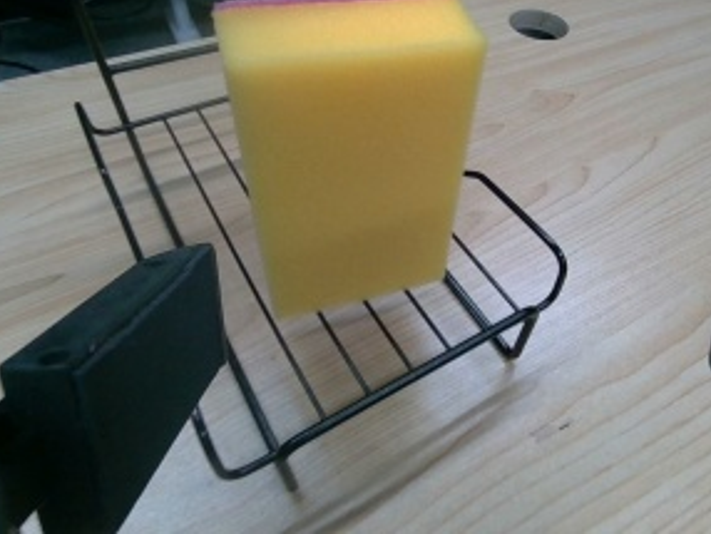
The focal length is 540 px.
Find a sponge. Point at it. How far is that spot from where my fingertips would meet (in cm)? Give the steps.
Where the fingertips would meet: pixel (458, 272), depth ≈ 11.4 cm
Sponge: pixel (351, 65), depth ≈ 14.2 cm
Forward = object depth - fingertip depth = 14.2 - 11.4 = 2.8 cm
Right of the fingertips ≈ -2.6 cm
Down from the fingertips ≈ -5.2 cm
Distance = √(forward² + right² + down²) = √(2.8² + (-2.6)² + (-5.2)²) = 6.5 cm
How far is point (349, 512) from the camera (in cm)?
19.8
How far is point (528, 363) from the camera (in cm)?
24.3
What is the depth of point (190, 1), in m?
1.673
